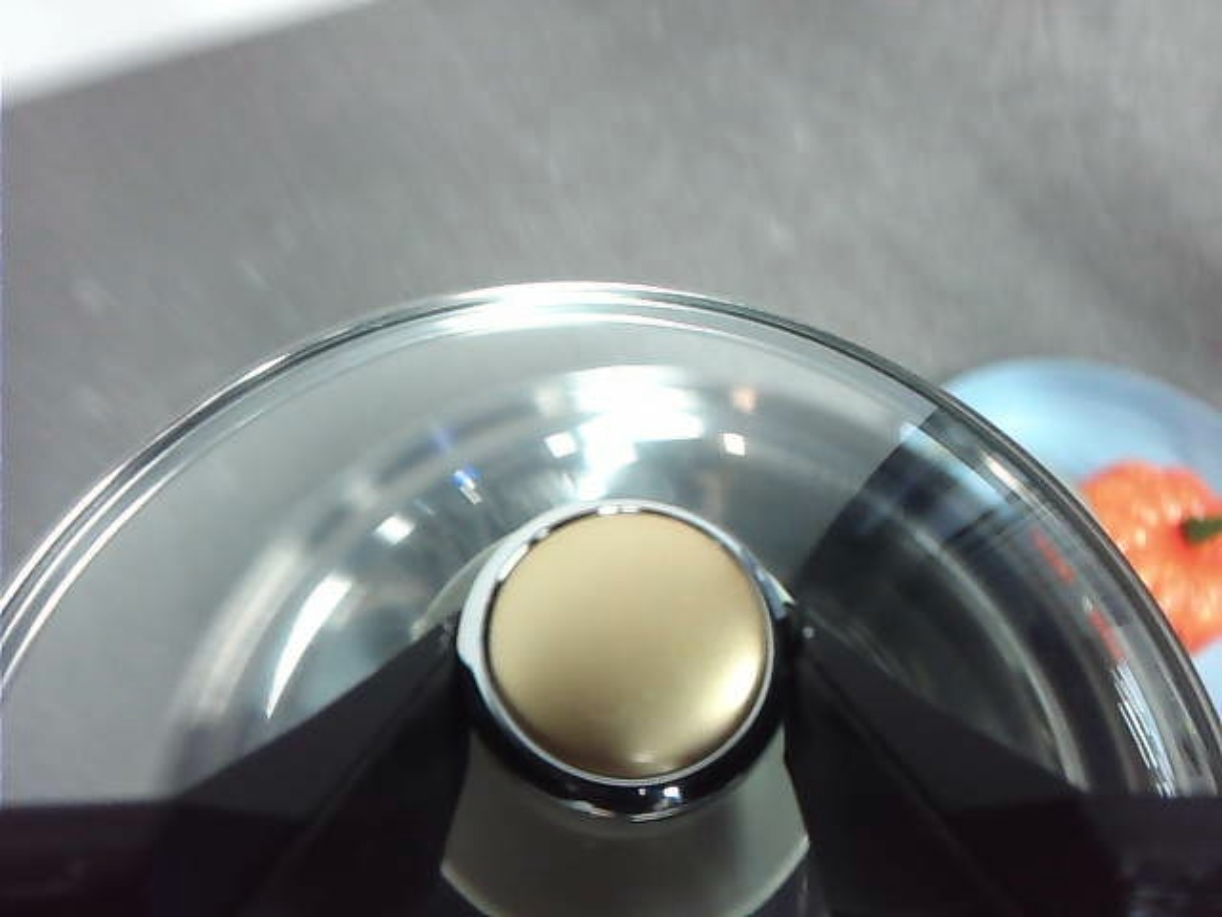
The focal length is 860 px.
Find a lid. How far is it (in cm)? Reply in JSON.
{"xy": [319, 516], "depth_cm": 18.5}
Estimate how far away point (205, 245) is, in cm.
47.8
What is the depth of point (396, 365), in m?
0.187
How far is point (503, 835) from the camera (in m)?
0.110
